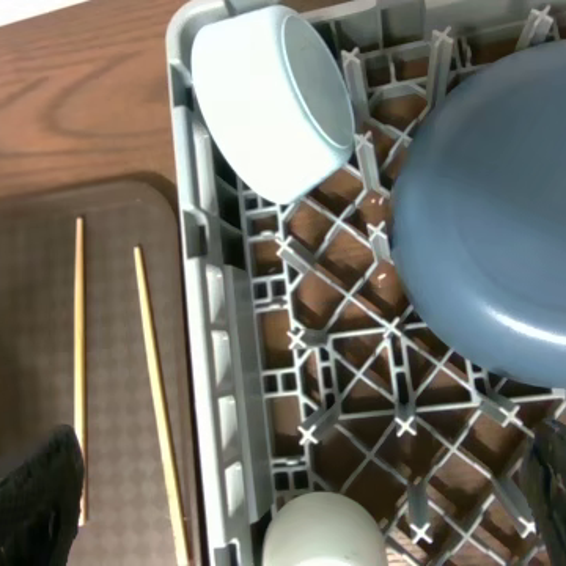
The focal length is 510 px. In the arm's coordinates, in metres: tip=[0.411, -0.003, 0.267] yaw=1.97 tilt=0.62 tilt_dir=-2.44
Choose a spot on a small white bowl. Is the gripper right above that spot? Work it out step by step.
Small white bowl: at (266, 77)
Spot straight below the gripper: (377, 393)
Error right in the image ≈ -0.046 m
Error up in the image ≈ 0.165 m
Image right, in the arm's axes = (cos(yaw), sin(yaw)) = (cos(1.97), sin(1.97)) = (-0.389, 0.921)
Image up, in the arm's axes = (-sin(yaw), cos(yaw)) = (-0.921, -0.389)
Move = error right × image right + error up × image up = -0.046 × (-0.389, 0.921) + 0.165 × (-0.921, -0.389) = (-0.134, -0.107) m
New position = tip + move = (0.411, -0.003) + (-0.134, -0.107) = (0.277, -0.110) m
Distance to move = √((-0.134)² + (-0.107)²) = 0.171 m
Lined up (within 0.02 m)? 0.171 ≥ 0.02, so no
